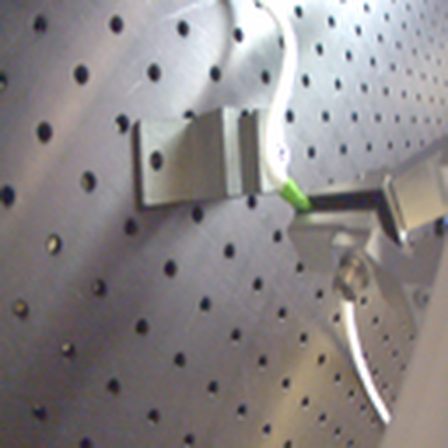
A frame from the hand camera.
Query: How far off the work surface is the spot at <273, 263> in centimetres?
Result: 0.0
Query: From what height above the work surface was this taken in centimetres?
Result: 15.4
